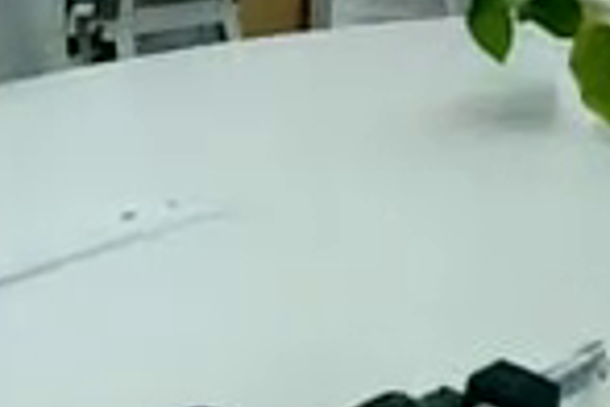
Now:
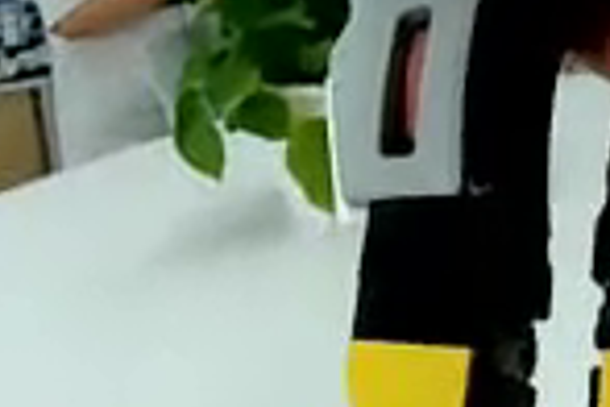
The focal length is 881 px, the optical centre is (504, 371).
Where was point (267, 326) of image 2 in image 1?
[534, 199]
